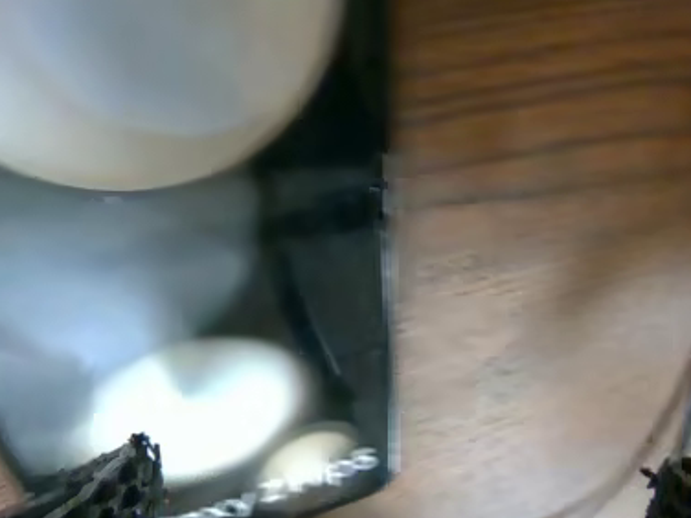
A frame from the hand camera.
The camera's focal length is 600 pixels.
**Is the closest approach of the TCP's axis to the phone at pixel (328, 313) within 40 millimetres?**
Yes.

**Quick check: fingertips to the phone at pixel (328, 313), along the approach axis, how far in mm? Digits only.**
30

